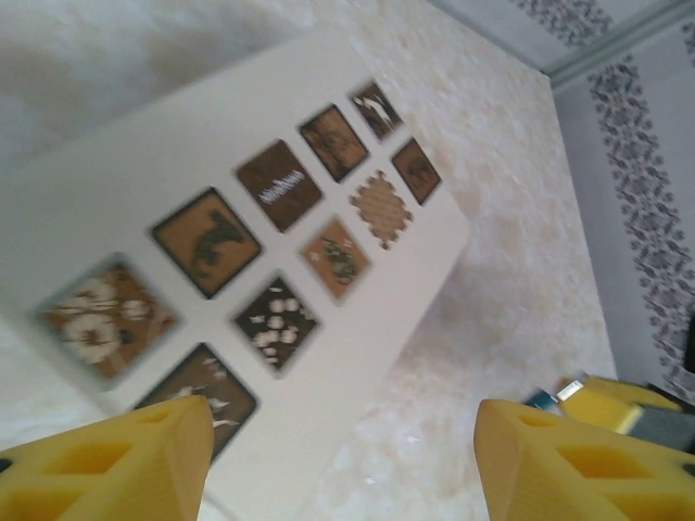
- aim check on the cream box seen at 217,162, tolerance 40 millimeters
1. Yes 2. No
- 2
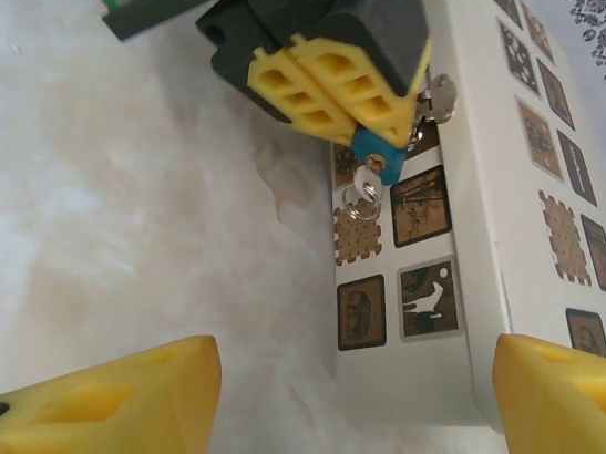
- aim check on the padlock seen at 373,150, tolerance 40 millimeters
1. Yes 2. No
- 1
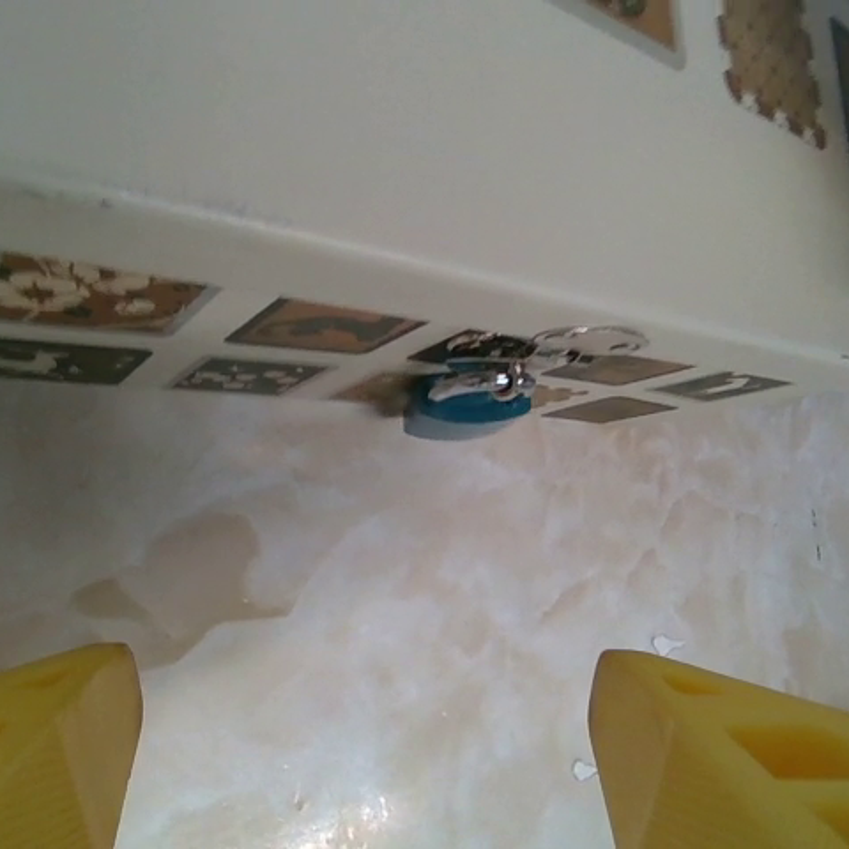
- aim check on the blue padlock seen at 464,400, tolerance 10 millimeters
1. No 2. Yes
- 1
